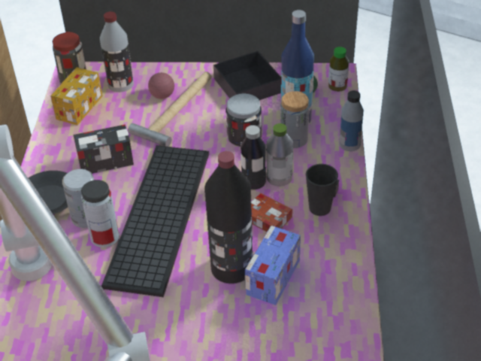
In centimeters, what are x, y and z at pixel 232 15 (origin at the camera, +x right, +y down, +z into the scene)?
(-2.2, -46.2, 232.8)

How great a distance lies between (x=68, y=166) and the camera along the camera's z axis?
1962 millimetres

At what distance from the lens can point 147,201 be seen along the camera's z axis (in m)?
1.848

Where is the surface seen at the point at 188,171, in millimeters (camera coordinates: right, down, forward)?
(-120, -20, 1914)

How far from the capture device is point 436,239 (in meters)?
1.480

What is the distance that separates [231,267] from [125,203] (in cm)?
34.3

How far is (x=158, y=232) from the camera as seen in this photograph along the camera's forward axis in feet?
5.837

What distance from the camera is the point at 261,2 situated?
2295mm

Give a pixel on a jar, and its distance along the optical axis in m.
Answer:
[295, 116], 1.912 m

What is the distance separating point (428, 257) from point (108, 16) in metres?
0.989

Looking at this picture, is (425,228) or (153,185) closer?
(425,228)

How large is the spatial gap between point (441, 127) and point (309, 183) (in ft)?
1.285

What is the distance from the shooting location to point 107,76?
2.145 meters

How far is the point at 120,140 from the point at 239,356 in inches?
23.89

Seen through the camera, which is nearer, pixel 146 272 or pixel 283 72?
pixel 146 272

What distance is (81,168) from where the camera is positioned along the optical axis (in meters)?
1.920

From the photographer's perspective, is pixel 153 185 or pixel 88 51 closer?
pixel 153 185

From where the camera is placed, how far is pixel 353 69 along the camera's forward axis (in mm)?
2205
